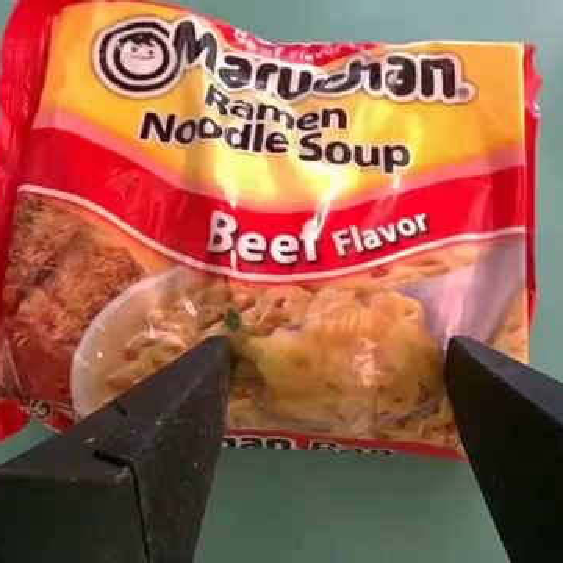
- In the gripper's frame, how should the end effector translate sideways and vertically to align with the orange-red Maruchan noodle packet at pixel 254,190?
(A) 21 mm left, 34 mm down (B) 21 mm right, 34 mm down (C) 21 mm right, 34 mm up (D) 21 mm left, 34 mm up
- D
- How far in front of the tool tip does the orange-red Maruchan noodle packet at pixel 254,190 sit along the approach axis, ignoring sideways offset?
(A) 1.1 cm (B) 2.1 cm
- B
